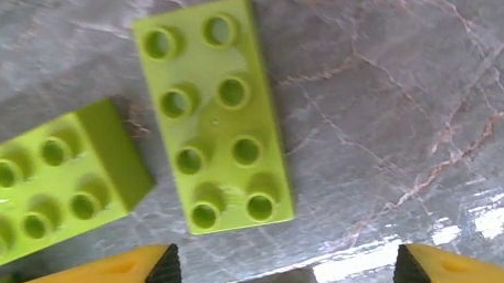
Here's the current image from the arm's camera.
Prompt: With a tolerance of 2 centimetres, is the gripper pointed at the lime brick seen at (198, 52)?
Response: No

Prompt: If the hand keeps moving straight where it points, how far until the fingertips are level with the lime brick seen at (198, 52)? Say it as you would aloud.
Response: Four centimetres

